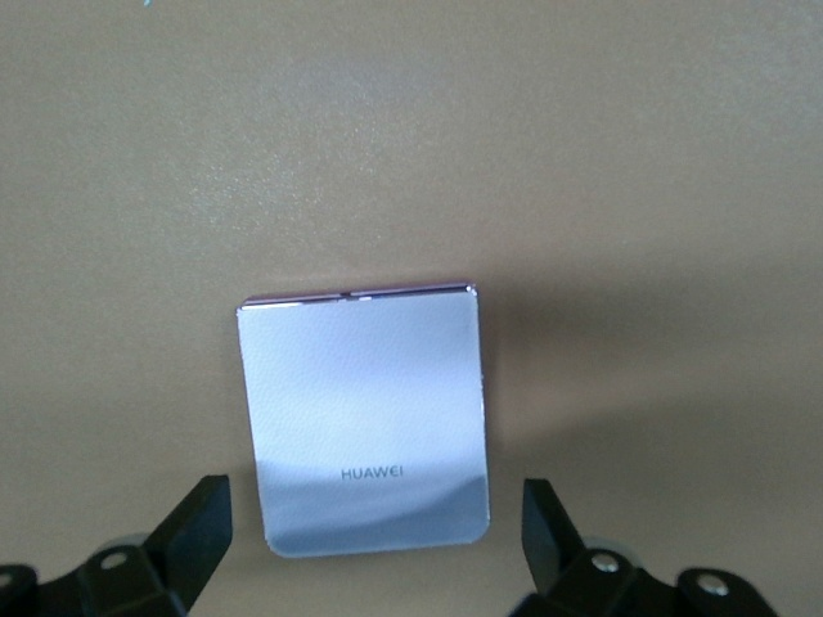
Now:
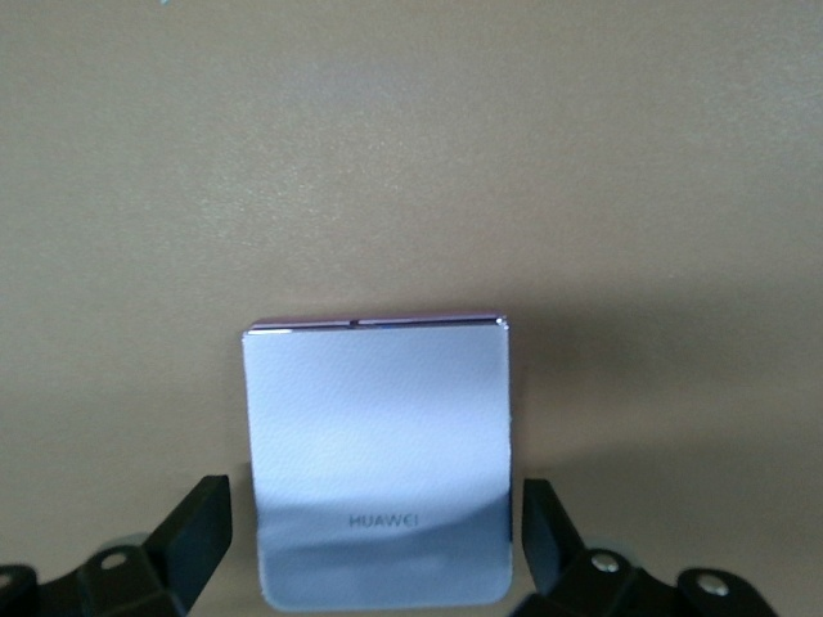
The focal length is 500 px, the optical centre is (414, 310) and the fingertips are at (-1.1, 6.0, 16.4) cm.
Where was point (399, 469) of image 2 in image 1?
[383, 426]
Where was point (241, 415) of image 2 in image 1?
[239, 386]
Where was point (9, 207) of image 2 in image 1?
[12, 203]
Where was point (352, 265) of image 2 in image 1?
[334, 244]
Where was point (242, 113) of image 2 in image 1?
[225, 107]
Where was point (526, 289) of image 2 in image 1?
[494, 259]
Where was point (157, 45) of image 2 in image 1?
[142, 45]
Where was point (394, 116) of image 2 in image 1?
[366, 104]
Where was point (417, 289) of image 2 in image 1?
[395, 264]
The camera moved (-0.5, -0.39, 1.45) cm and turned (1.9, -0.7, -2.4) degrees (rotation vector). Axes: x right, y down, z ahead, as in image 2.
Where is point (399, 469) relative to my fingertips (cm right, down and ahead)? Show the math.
In image 1: (383, 426)
Lens distortion: small
Without the rotation = (383, 426) rotated by (-1.9, 0.7, 2.4) degrees = (384, 442)
Shift in y = 442 - 469 = -27 px
Pixels from centre = 442 - 310 = 132 px
Depth = (focal length * move down - pixels from centre * move ahead) / shift = (500 * (-0.39) - 132 * 1.45) / (-27) = (-195 - 191.4) / (-27) = -386.4 / (-27) = 14.3 cm
Right of the camera = (x - centre x) * depth / focal length = (399 - 414) * 14.3 / 500 = -0.4 cm
Down from the camera = (y - centre y) * depth / focal length = (469 - 310) * 14.3 / 500 = 4.5 cm
Offset = (right, down, depth) - fingertips = (-0.4, 4.5, 14.3) - (-1.1, 6.0, 16.4) = (0.7, -1.5, -2.1) cm
Between the fingers? maybe
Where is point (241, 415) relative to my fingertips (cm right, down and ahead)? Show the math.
In image 1: (239, 386)
Lens distortion: small
Without the rotation = (239, 386) rotated by (-1.9, 0.7, 2.4) degrees = (242, 395)
Shift in y = 395 - 415 = -20 px
Pixels from centre = 395 - 310 = 85 px
Depth = (focal length * move down - pixels from centre * move ahead) / shift = (500 * (-0.39) - 85 * 1.45) / (-20) = (-195 - 123.25) / (-20) = -318.25 / (-20) = 15.9 cm
Right of the camera = (x - centre x) * depth / focal length = (241 - 414) * 15.9 / 500 = -5.5 cm
Down from the camera = (y - centre y) * depth / focal length = (415 - 310) * 15.9 / 500 = 3.3 cm
Offset = (right, down, depth) - fingertips = (-5.5, 3.3, 15.9) - (-1.1, 6.0, 16.4) = (-4.4, -2.7, -0.5) cm
Between the fingers? no
